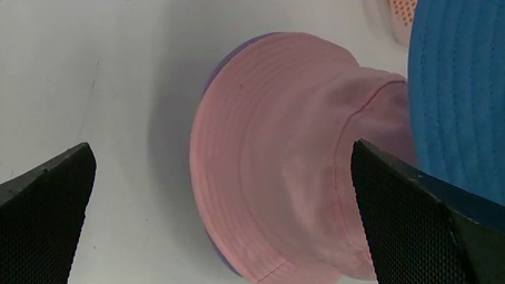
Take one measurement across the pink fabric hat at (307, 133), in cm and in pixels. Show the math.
True size ≈ 22.0 cm
Edges: (254, 282), (338, 47)
Size in the image = √((338 − 254)² + (282 − 47)²) = 250 px
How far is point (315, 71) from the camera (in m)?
0.347
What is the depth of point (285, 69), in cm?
36.2
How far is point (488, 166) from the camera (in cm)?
18.8
